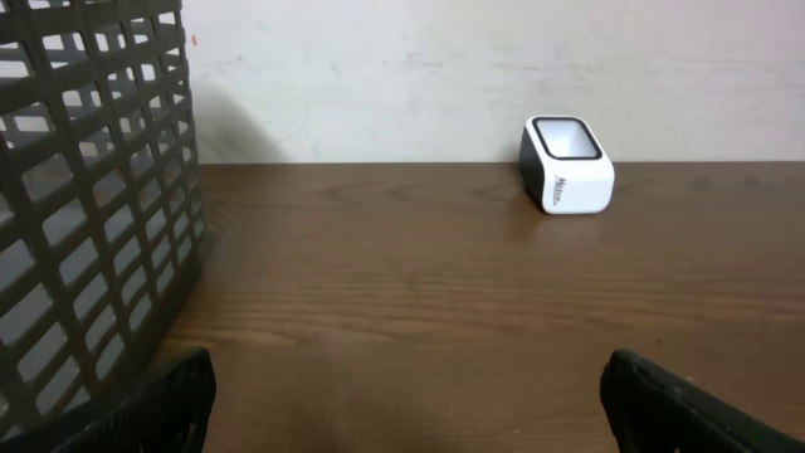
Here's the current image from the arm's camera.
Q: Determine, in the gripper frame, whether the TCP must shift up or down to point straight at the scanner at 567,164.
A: down
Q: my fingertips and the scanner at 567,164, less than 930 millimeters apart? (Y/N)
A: Y
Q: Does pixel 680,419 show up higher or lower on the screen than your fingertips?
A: lower
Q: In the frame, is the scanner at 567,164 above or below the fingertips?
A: above
